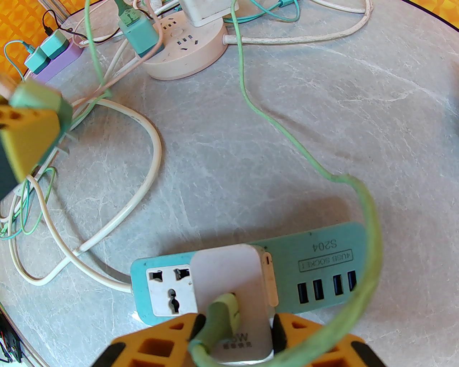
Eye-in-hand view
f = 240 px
To slide the white charger at (230, 272) toward the teal power strip at (322, 257), which way do I push it, right or left, from the camera's view? -> right
In a photo editor, should I drag the white charger at (230, 272) left or right to bring it horizontally closer to the teal power strip at (322, 257)? -> right
